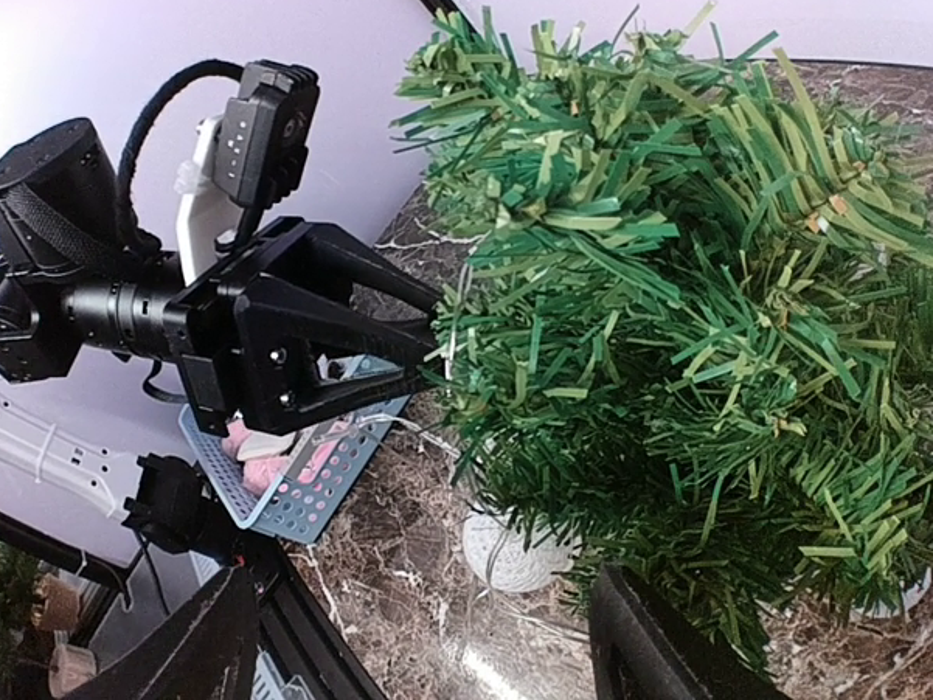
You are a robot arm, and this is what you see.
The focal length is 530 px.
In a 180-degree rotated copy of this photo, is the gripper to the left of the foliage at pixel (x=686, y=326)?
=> No
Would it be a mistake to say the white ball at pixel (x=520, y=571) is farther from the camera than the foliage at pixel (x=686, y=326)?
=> No
